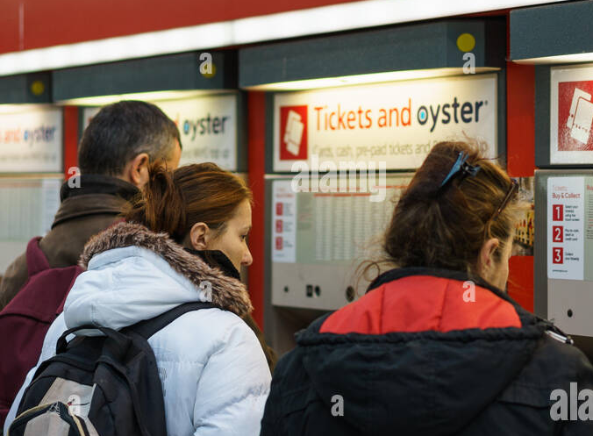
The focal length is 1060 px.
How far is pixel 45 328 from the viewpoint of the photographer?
2.43 metres

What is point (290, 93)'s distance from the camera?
325 centimetres

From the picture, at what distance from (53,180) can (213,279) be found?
240 cm

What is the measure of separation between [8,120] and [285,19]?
1862 millimetres

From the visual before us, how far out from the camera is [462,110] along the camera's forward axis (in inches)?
109

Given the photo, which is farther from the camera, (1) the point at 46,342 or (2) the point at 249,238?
(2) the point at 249,238

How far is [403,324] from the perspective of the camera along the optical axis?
1.48 meters

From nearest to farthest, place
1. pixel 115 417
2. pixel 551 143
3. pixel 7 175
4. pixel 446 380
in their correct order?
1. pixel 446 380
2. pixel 115 417
3. pixel 551 143
4. pixel 7 175

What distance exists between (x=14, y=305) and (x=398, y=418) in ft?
4.18

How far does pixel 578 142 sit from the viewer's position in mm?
2491

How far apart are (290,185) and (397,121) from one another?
1.51ft

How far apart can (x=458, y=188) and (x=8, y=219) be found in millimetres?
3225

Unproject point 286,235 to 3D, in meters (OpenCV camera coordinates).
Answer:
(-0.03, 0.05, 3.25)

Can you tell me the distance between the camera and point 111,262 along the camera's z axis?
198cm

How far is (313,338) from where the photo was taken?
1539mm

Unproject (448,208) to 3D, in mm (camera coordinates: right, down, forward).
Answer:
(225, -14, 1558)

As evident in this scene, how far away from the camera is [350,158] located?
3.07 metres

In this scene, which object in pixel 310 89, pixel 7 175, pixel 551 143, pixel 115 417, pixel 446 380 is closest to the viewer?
pixel 446 380

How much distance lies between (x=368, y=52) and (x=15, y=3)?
1763mm

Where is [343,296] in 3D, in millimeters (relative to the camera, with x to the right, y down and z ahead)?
(137, 230, 3085)

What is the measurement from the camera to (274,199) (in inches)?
130

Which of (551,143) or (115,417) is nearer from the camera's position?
(115,417)

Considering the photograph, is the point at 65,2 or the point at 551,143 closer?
the point at 551,143
